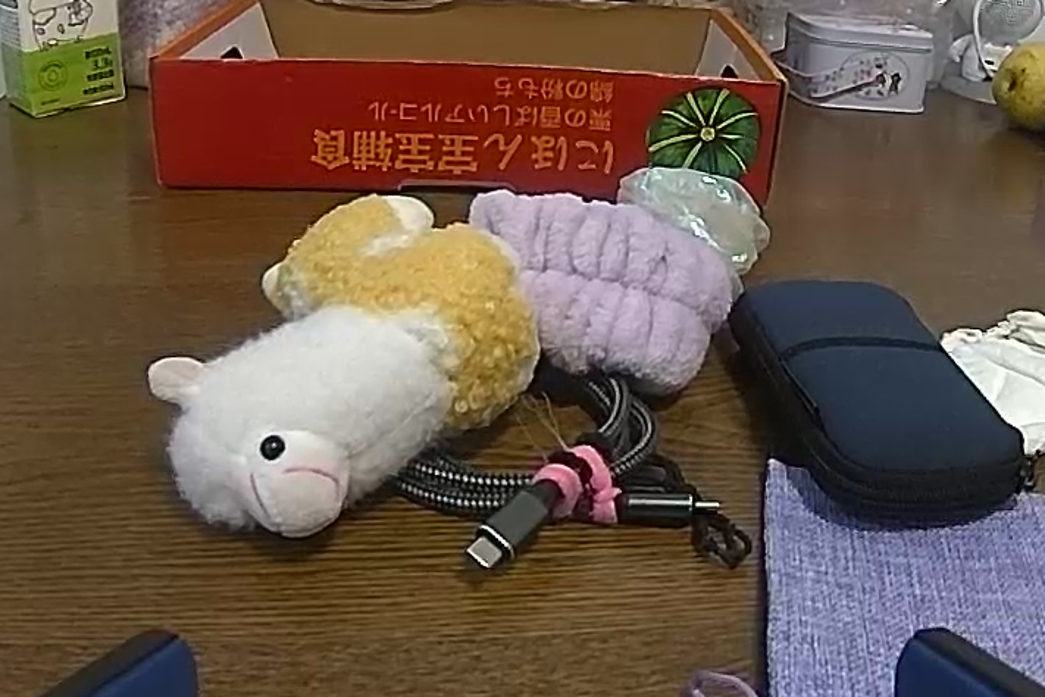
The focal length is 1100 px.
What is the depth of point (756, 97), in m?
0.535
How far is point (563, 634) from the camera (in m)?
0.276
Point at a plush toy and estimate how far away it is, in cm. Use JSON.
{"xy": [409, 340], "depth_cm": 30.3}
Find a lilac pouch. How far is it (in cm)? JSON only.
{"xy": [850, 593], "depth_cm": 28.6}
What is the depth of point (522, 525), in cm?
28.9
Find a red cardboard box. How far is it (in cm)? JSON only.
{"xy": [312, 94], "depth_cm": 53.1}
